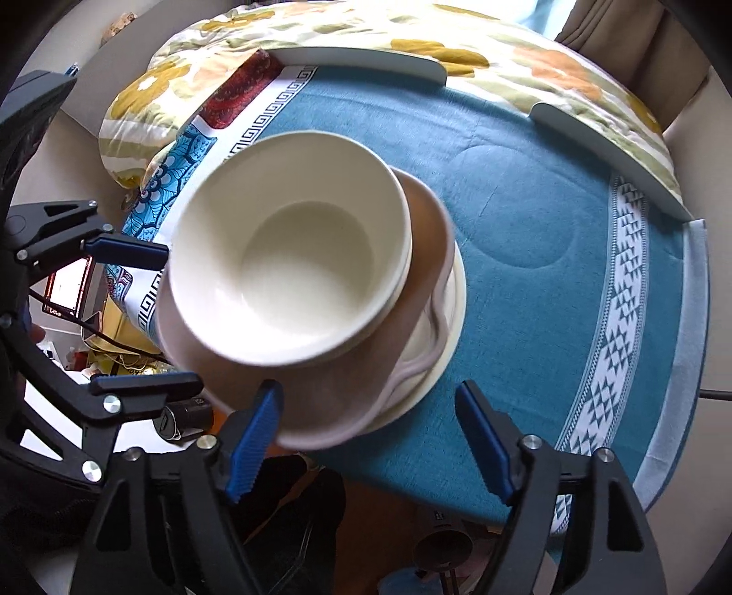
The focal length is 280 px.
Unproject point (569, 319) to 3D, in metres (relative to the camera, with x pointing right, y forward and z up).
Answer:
(0.165, 0.187, -0.005)

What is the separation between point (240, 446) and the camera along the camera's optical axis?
2.94 inches

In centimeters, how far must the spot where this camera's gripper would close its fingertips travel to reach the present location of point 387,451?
8.4

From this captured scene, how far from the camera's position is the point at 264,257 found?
144mm

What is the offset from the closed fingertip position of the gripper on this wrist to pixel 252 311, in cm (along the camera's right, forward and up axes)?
(-6.1, 0.9, 3.7)

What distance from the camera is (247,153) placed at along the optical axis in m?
0.116

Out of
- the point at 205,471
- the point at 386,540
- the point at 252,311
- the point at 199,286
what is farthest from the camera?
the point at 386,540

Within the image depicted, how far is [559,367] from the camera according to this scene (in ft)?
0.595

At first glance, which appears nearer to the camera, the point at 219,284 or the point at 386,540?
the point at 219,284

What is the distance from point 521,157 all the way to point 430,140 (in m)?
0.092

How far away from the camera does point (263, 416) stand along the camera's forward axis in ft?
0.307

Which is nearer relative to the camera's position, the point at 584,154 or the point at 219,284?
the point at 219,284

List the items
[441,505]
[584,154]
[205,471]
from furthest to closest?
[584,154] > [441,505] > [205,471]

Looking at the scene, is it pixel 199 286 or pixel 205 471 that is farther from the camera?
pixel 199 286

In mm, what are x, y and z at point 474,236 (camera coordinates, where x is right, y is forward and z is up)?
(85, 206, 61)

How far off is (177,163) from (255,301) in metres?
0.251

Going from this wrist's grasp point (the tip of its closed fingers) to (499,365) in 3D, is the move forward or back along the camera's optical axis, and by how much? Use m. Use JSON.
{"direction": "forward", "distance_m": 0.059}

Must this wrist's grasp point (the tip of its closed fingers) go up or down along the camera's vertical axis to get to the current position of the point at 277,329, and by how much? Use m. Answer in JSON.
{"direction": "up", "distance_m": 0.028}

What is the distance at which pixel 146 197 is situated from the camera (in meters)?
0.227

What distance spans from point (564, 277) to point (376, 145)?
0.203 meters

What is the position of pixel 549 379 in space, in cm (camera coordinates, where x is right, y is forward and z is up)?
(14.1, 18.1, -5.2)

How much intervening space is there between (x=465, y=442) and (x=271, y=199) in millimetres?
203

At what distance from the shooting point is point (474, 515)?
6.50 inches

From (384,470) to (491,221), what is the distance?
0.689 feet

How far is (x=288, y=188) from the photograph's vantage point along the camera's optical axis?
140 millimetres

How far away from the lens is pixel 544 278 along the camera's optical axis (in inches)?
7.67

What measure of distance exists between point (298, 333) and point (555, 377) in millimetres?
191
